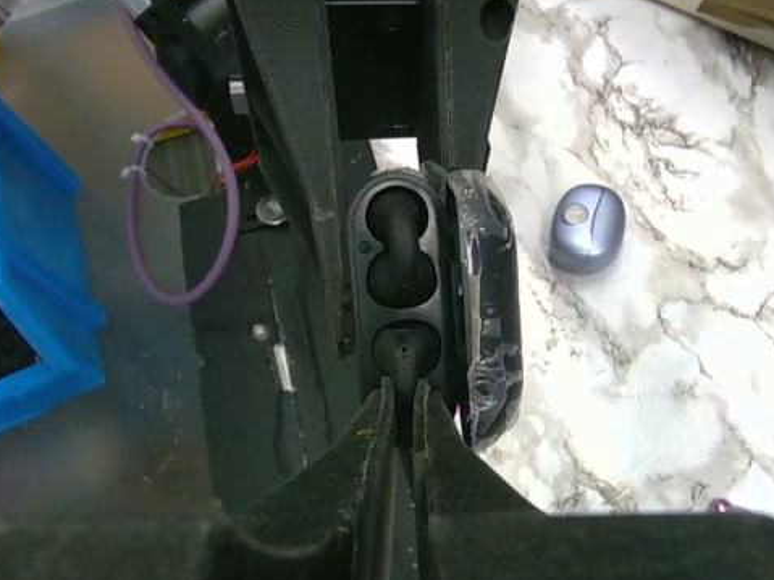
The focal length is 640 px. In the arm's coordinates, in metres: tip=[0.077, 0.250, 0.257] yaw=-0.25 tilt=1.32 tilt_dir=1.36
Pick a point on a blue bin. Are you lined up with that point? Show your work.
Blue bin: at (34, 265)
Where the gripper would land if lowered vertically: (406, 405)
Offset right in the picture ≈ -0.271 m
Offset up in the picture ≈ 0.159 m
Picture right, in the arm's axes = (cos(yaw), sin(yaw)) = (cos(-0.25), sin(-0.25)) = (0.969, -0.247)
Picture up, in the arm's axes = (-sin(yaw), cos(yaw)) = (0.247, 0.969)
Move = offset right × picture right + offset up × picture up = -0.271 × (0.969, -0.247) + 0.159 × (0.247, 0.969) = (-0.223, 0.221) m
Goal = tip + move = (0.077, 0.250) + (-0.223, 0.221) = (-0.146, 0.471) m
Length of the move = √((-0.223)² + 0.221²) = 0.314 m
Lined up (within 0.02 m)? 0.314 ≥ 0.02, so no
